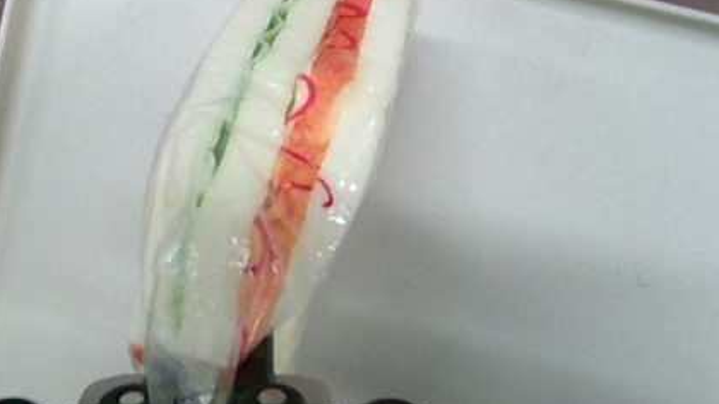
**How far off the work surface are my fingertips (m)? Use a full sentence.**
To bring its tips level with the work surface, the hand must descend 0.118 meters.

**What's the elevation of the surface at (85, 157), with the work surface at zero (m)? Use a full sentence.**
Relative to the work surface, the height of the surface at (85, 157) is 0.000 meters.

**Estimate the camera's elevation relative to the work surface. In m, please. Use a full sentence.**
The lens's height over the work surface is 0.276 meters.

